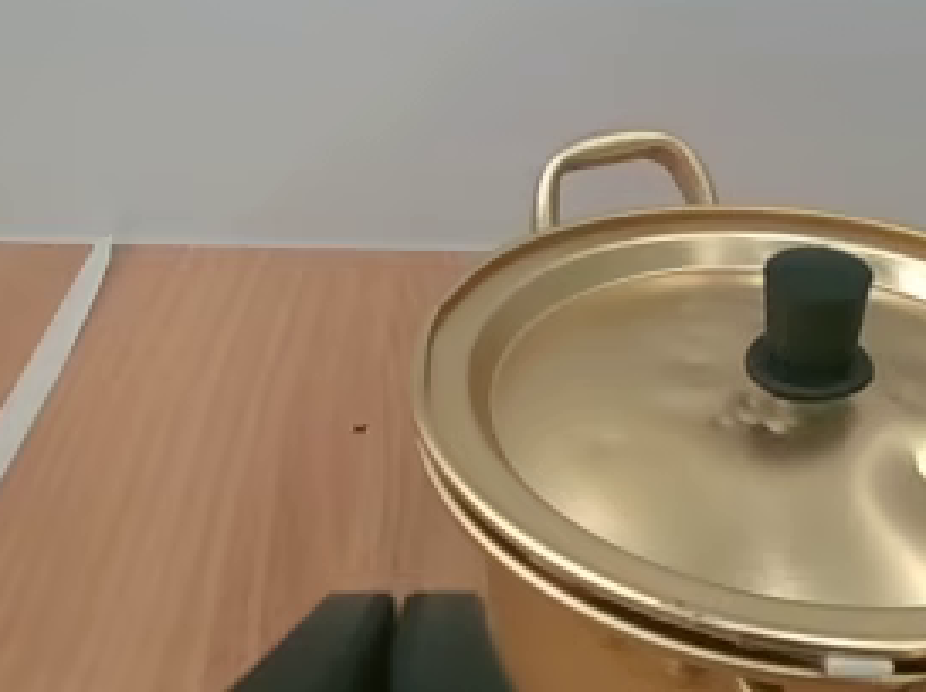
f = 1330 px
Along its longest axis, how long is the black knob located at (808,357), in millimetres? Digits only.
31
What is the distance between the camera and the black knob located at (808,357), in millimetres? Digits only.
277
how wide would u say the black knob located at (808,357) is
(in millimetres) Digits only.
20
